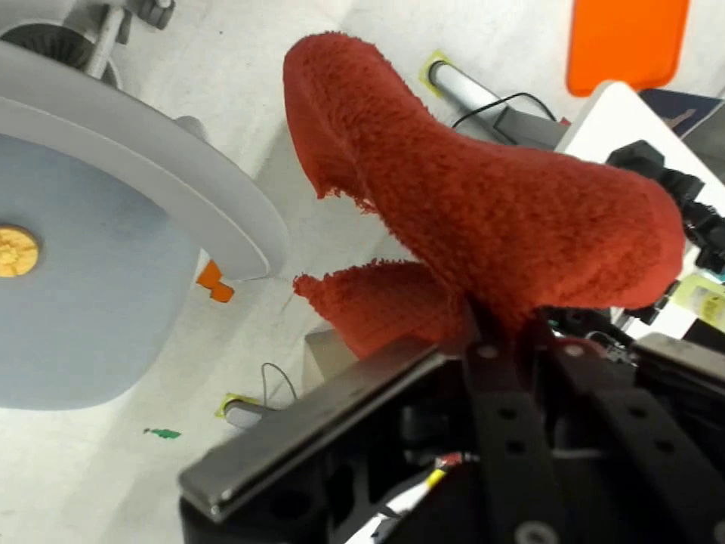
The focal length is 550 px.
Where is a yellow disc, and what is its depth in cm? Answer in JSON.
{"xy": [7, 251], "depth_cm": 76.1}
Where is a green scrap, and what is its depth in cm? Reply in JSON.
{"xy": [164, 433], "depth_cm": 148.9}
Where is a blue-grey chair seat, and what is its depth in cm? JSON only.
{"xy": [76, 332], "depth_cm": 85.0}
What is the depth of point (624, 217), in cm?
15.2
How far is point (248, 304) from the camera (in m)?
1.42
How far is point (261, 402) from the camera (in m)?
1.56
